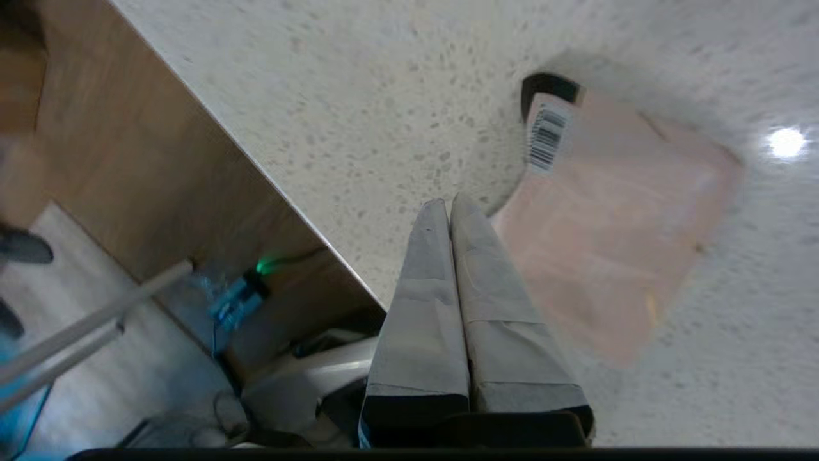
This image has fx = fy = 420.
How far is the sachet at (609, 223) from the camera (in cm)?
18.3
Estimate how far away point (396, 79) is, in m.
0.180
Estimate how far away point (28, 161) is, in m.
1.284
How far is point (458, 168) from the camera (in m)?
0.188
